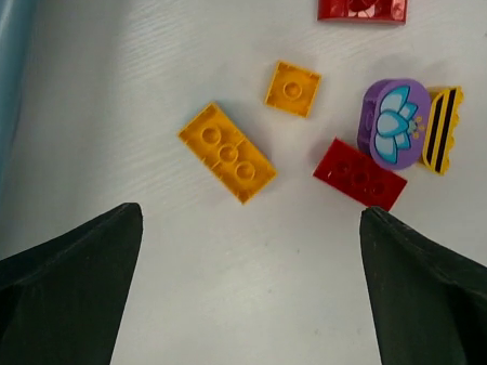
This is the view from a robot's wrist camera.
Q: Packing a shelf left to right in the order shown in the photo, does the orange-yellow lego at (215,140) go in after or before the red lego at (345,167)?
(A) before (B) after
A: A
Q: For a vector drawn from the orange-yellow lego at (215,140) to the red lego at (345,167) in image coordinates, does its horizontal component point right or left?
(A) left (B) right
A: B
